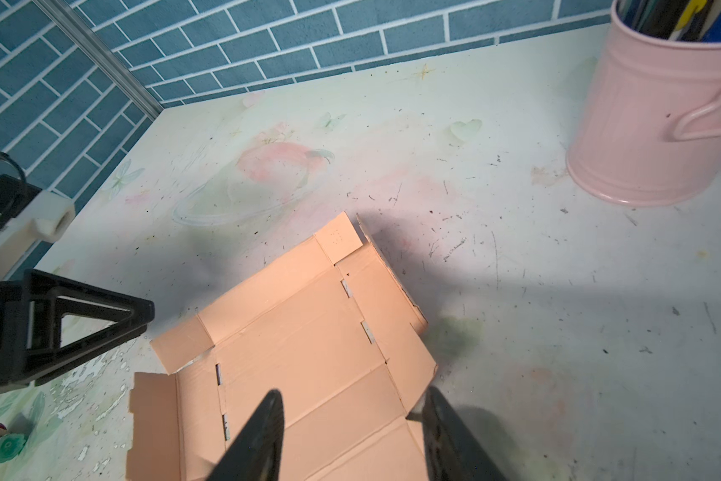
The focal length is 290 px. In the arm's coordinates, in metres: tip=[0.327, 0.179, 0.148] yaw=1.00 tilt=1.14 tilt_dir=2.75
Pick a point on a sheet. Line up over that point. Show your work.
Sheet: pixel (295, 347)
Going straight down, the gripper lands at: (416, 435)
Gap right in the picture ≈ -0.101 m
Gap up in the picture ≈ 0.066 m
Picture right, in the arm's axes = (cos(yaw), sin(yaw)) = (cos(1.00), sin(1.00)) = (0.540, 0.841)
Picture up, in the arm's axes = (-sin(yaw), cos(yaw)) = (-0.841, 0.540)
Move = gap right × picture right + gap up × picture up = -0.101 × (0.540, 0.841) + 0.066 × (-0.841, 0.540) = (-0.110, -0.049) m
Target = tip + move = (0.327, 0.179) + (-0.110, -0.049) = (0.217, 0.130) m
Length of the move = √((-0.110)² + (-0.049)²) = 0.120 m
Lined up before the move (within 0.02 m)? 0.120 ≥ 0.02, so no
